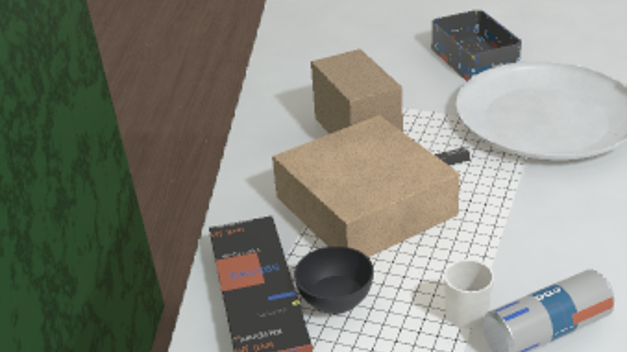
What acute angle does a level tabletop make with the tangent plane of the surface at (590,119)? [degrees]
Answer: ~0 degrees
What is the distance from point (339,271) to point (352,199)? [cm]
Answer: ~8.5 centimeters
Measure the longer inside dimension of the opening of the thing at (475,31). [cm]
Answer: ~13.1 centimeters
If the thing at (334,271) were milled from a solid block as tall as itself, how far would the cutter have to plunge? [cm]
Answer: ~3.2 centimeters
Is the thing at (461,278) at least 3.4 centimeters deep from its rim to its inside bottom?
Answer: Yes
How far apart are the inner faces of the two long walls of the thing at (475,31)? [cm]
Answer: ~8.8 centimeters
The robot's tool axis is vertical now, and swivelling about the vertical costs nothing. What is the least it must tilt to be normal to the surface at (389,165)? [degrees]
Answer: ~0 degrees
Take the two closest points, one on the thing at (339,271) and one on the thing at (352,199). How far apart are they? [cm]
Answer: ~1.1 centimeters
